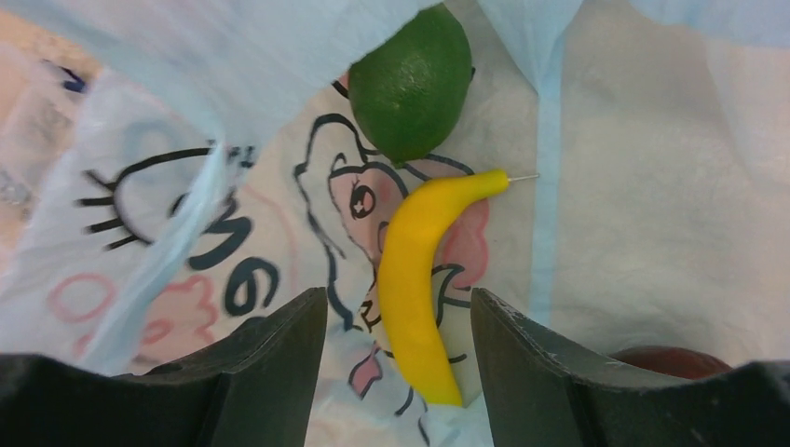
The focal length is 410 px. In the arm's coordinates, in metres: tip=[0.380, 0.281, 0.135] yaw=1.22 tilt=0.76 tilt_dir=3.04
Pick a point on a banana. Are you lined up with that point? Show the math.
Banana: pixel (419, 280)
Where the gripper would land if lowered straight down: (435, 260)
Gap right in the image ≈ -0.009 m
Gap up in the image ≈ -0.012 m
Image right, in the arm's axes = (cos(yaw), sin(yaw)) = (cos(1.22), sin(1.22)) = (0.344, 0.939)
Image up, in the arm's axes = (-sin(yaw), cos(yaw)) = (-0.939, 0.344)
Move = gap right * image right + gap up * image up = -0.009 * (0.344, 0.939) + (-0.012) * (-0.939, 0.344) = (0.008, -0.013) m
New position = tip + move = (0.380, 0.281) + (0.008, -0.013) = (0.388, 0.268) m
Distance to move = sqrt(0.008^2 + (-0.013)^2) = 0.015 m
Lined up (within 0.02 m)? 0.015 < 0.02, so yes
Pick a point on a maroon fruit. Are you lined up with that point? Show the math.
Maroon fruit: pixel (671, 361)
Where the gripper would land if lowered straight down: (435, 260)
Gap right in the image ≈ 0.131 m
Gap up in the image ≈ -0.051 m
Image right, in the arm's axes = (cos(yaw), sin(yaw)) = (cos(1.22), sin(1.22)) = (0.344, 0.939)
Image up, in the arm's axes = (-sin(yaw), cos(yaw)) = (-0.939, 0.344)
Move = gap right * image right + gap up * image up = 0.131 * (0.344, 0.939) + (-0.051) * (-0.939, 0.344) = (0.093, 0.105) m
New position = tip + move = (0.380, 0.281) + (0.093, 0.105) = (0.473, 0.386) m
Distance to move = sqrt(0.093^2 + 0.105^2) = 0.140 m
Lined up (within 0.02 m)? 0.140 >= 0.02, so no
